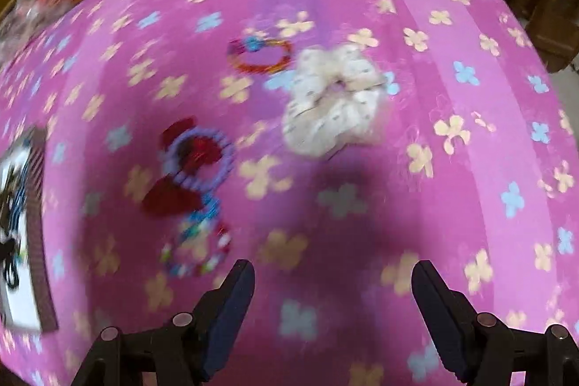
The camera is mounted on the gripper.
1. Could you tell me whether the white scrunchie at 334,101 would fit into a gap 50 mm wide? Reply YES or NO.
NO
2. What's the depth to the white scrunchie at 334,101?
9.5 in
